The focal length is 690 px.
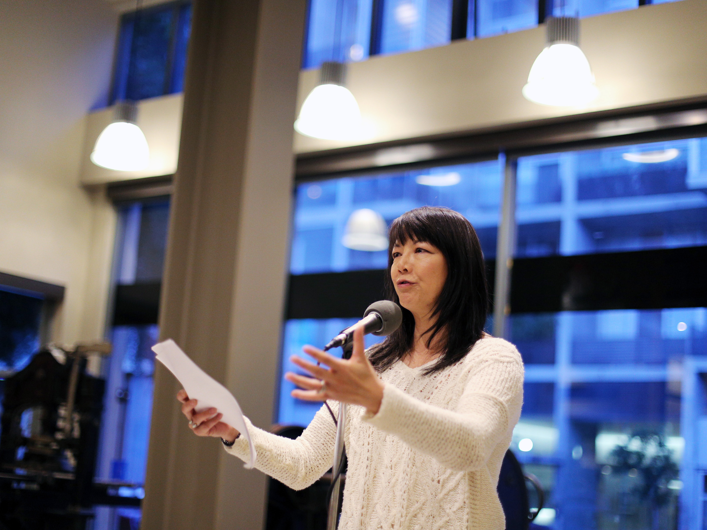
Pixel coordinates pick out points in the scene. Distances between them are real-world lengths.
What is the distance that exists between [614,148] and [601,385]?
1341mm

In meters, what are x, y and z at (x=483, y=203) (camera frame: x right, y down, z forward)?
(0.83, -0.39, 4.40)

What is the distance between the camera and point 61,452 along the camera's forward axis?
3760 millimetres

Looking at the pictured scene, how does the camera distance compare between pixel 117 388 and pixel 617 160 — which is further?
pixel 117 388

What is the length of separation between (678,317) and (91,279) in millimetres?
4212

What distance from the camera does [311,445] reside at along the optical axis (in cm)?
173

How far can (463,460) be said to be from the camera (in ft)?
4.05

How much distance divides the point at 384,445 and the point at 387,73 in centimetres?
335

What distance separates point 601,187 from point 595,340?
88 centimetres

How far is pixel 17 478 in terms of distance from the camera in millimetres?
3522

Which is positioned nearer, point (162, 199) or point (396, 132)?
point (396, 132)

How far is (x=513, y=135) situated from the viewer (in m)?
4.17

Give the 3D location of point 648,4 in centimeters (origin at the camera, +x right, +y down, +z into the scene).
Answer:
(158, -140, 372)

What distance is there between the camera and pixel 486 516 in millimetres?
1455

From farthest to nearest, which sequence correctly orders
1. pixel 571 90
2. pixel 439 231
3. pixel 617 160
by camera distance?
1. pixel 617 160
2. pixel 571 90
3. pixel 439 231

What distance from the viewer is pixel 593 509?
12.0 feet

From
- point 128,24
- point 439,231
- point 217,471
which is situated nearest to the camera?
point 439,231

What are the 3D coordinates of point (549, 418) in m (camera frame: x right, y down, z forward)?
(1.11, 0.87, 3.94)

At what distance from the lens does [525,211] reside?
13.8ft

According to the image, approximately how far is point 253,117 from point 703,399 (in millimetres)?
2631

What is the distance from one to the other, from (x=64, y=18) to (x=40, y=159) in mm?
853

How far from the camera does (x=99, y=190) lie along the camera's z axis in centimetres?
543

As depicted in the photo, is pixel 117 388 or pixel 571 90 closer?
pixel 571 90
